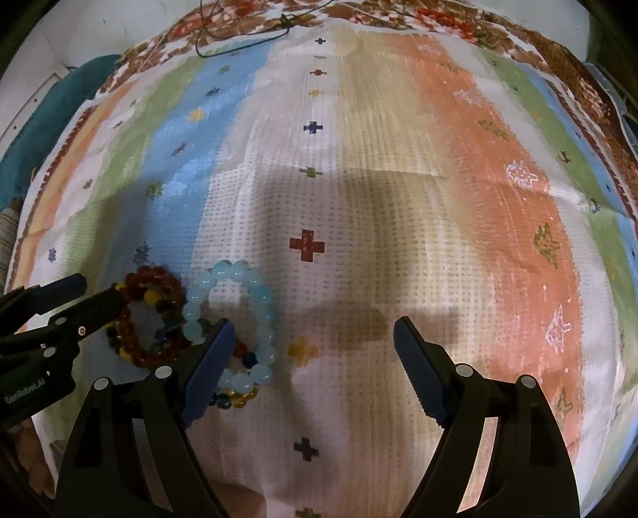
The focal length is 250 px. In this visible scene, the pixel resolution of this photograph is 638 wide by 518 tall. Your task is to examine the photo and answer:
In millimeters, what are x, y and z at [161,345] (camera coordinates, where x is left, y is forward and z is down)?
(97, 123, 53)

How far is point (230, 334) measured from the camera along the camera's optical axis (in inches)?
4.13

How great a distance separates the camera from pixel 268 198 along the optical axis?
0.158 m

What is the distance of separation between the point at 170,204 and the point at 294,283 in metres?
0.128

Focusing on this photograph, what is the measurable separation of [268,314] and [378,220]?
0.085 meters

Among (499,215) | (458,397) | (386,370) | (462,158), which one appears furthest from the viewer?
(462,158)

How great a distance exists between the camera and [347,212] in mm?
149

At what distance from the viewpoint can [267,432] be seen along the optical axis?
4.25 inches

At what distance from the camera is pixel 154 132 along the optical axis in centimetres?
22.1

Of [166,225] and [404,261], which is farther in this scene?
[166,225]

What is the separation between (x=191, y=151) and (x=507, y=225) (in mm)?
274

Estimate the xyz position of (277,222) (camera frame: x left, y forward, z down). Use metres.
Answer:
(0.025, 0.150, -0.023)

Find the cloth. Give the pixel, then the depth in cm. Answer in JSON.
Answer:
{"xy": [398, 159], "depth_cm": 16.3}

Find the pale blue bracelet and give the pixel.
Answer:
[235, 274]

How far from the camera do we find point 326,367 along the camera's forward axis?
118 mm

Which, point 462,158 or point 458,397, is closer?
point 458,397

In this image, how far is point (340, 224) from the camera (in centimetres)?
14.7

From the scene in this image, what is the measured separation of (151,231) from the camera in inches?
6.52

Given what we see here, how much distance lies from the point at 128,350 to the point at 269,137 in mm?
196

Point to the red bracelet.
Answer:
(151, 274)
